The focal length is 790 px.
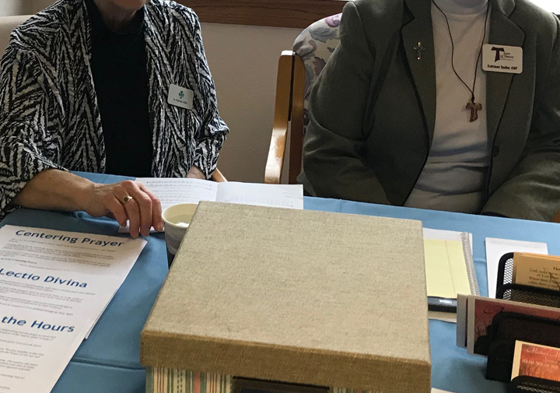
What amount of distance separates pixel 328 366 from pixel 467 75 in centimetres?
145

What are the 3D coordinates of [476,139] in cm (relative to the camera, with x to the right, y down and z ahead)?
(49, -14, 205)

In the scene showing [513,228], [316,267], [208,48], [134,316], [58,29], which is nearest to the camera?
[316,267]

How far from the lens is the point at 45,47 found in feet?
5.51

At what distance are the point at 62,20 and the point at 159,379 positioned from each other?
1.19 meters

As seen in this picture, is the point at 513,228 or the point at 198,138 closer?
the point at 513,228

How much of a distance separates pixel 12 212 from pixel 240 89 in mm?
1523

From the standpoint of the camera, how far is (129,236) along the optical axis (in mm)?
1319

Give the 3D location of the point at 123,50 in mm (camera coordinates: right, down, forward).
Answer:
(-369, -345, 1843)

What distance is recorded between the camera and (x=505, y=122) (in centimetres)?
201

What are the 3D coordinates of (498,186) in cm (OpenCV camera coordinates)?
(55, -3, 205)

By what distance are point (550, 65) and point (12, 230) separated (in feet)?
4.64

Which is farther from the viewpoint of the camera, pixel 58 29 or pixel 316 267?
pixel 58 29

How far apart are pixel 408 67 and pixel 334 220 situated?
1.07m

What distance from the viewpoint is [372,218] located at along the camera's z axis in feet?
3.40

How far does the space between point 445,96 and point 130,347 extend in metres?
1.28

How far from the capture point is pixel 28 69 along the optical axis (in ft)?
5.35

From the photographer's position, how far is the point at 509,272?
3.85 feet

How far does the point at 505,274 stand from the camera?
1169mm

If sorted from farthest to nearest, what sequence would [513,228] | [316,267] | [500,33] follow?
1. [500,33]
2. [513,228]
3. [316,267]

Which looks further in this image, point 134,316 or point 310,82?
point 310,82

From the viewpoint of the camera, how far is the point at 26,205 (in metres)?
1.42

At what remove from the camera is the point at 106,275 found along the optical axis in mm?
1177
